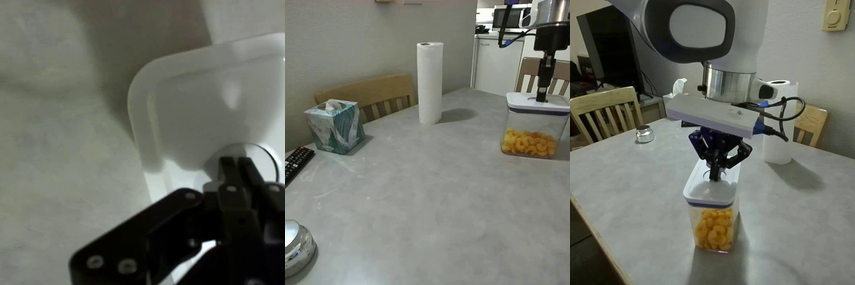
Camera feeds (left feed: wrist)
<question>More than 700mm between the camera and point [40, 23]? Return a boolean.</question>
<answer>false</answer>
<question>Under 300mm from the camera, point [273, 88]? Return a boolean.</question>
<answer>true</answer>
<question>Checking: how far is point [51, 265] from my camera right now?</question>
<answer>362mm</answer>
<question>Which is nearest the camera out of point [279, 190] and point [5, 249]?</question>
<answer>point [279, 190]</answer>
